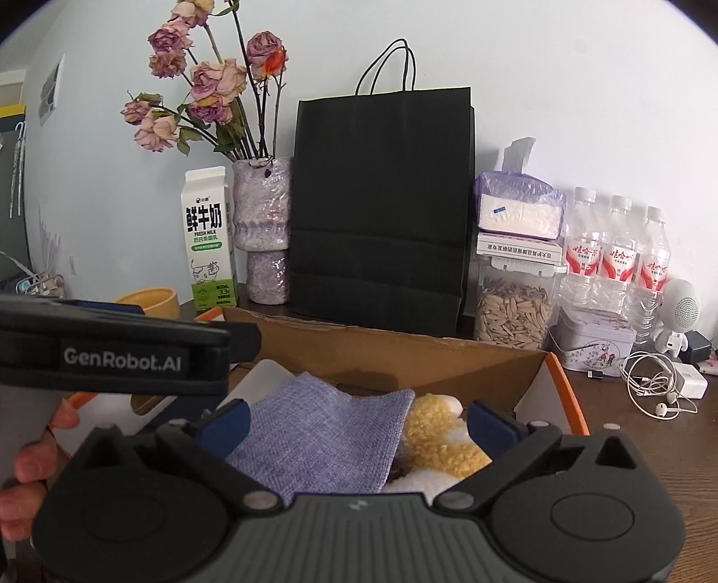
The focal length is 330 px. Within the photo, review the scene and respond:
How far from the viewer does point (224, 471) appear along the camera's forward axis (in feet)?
0.208

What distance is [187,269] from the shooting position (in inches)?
29.58

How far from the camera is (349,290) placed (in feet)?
1.538

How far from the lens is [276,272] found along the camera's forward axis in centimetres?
52.5

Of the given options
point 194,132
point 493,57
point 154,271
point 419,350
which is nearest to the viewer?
point 419,350

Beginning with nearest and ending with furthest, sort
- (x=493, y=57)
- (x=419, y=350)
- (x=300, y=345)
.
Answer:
(x=419, y=350), (x=300, y=345), (x=493, y=57)

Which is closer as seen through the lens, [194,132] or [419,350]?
[419,350]

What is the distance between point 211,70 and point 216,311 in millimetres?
325

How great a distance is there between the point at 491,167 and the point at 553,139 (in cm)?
11.2

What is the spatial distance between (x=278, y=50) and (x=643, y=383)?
599mm

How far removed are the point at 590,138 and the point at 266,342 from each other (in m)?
0.523

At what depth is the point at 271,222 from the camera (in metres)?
0.476

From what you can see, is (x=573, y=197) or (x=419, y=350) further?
(x=573, y=197)

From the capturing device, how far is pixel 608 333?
1.066 feet

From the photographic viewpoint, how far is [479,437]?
111mm

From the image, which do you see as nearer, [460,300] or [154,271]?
[460,300]

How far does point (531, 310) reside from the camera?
14.56 inches

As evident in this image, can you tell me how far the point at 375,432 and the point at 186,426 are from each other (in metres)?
0.130

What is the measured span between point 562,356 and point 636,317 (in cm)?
16.7

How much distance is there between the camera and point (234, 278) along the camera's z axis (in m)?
0.523

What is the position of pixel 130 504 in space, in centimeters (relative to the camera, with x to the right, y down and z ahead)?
(-4.3, 3.4, 4.5)

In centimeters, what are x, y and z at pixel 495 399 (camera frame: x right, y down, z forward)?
(12.4, 7.0, 28.1)

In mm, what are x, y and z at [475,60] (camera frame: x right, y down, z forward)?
(176, -398, 365)
